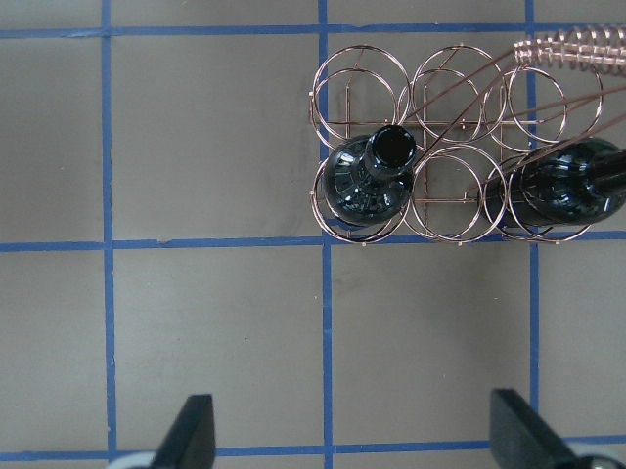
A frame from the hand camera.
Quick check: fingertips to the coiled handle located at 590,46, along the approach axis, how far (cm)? 4.2 centimetres along the approach axis.
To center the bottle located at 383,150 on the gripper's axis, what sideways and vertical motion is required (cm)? You'd move 2.7 centimetres right and 9.7 centimetres up.
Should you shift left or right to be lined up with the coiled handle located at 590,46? That's right.
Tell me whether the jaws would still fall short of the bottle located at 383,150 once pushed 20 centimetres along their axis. No.
